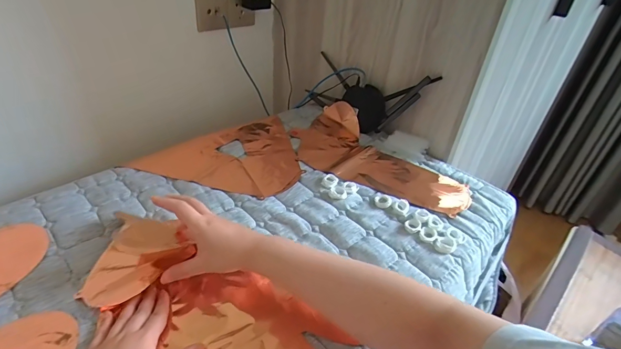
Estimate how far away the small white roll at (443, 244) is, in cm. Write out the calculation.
Edge pixels: (433, 244), (457, 244)
Actual span ~ 3.9 cm
Apparent span = 457 - 433 = 24 px
Focal length ~ 350 px
Distance from the camera = focal length * actual span / apparent span = 350 * 3.9 / 24 = 56.9 cm
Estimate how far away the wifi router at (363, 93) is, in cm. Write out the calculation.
Edge pixels: (320, 52), (442, 78)
Actual span ~ 30.2 cm
Apparent span = sqrt((442 - 320)**2 + (78 - 52)**2) = 125 px
Distance from the camera = focal length * actual span / apparent span = 350 * 30.2 / 125 = 84.6 cm
